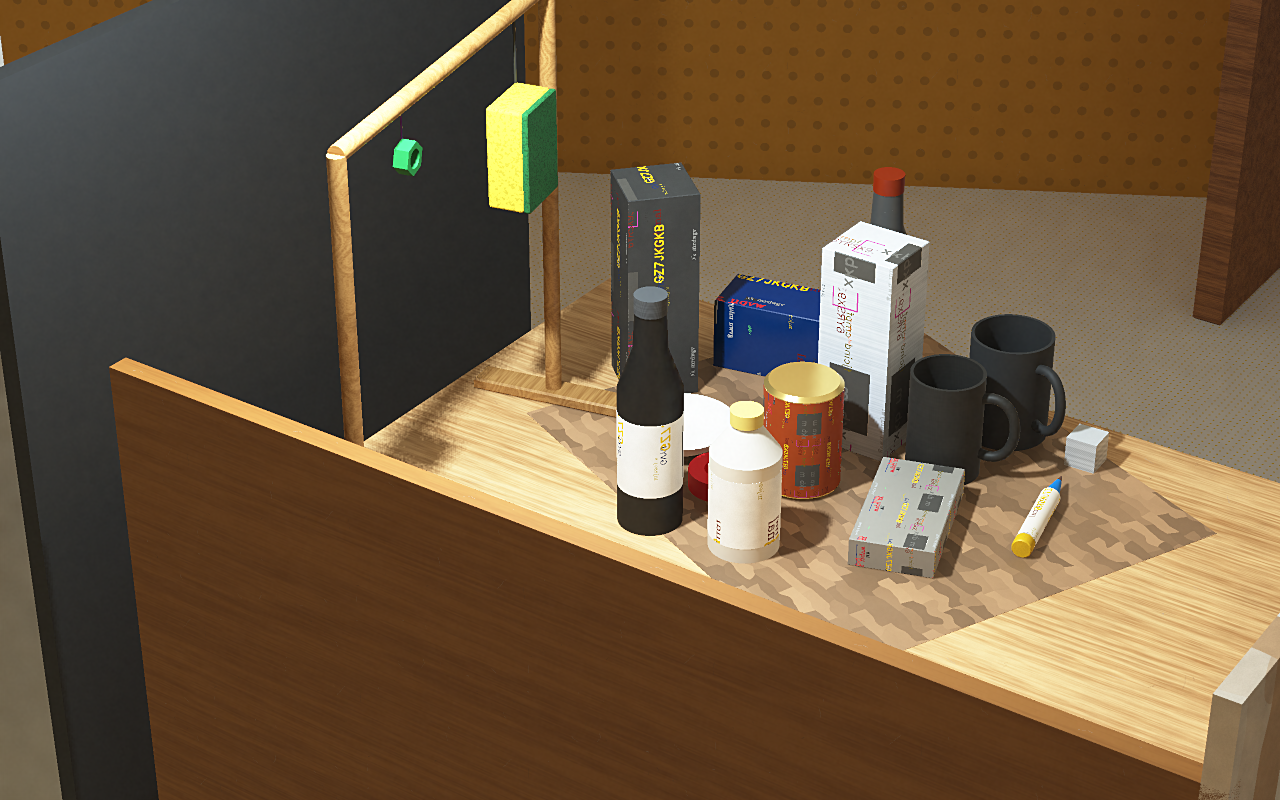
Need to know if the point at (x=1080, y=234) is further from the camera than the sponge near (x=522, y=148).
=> Yes.
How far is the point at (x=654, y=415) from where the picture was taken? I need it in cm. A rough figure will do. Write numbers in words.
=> Two hundred thirty-one centimetres.
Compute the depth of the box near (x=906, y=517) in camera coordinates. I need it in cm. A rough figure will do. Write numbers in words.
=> Two hundred thirty-five centimetres.
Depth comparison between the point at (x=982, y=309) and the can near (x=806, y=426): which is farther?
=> The point at (x=982, y=309).
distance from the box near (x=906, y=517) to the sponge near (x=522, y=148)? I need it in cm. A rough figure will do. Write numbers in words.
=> Forty-seven centimetres.
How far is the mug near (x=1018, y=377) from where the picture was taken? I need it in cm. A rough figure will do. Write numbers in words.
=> Two hundred forty-six centimetres.
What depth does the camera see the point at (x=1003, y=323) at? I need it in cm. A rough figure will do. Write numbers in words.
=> Two hundred fifty-two centimetres.
